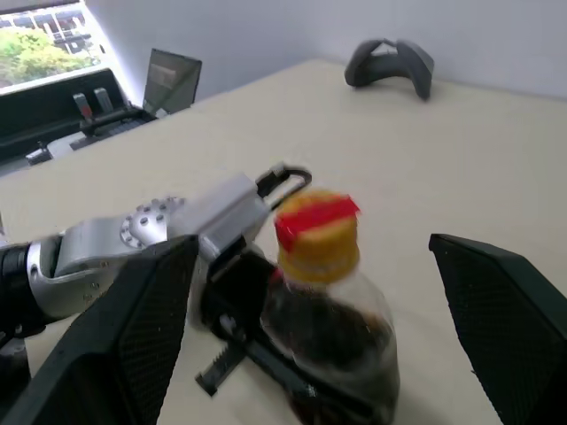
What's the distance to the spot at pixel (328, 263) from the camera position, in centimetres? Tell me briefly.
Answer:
Estimated at 12.9 centimetres.
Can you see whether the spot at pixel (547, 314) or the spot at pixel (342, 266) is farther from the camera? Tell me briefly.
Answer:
the spot at pixel (342, 266)
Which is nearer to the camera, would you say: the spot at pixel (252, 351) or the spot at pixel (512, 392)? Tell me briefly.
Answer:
Pretty sure it's the spot at pixel (512, 392).
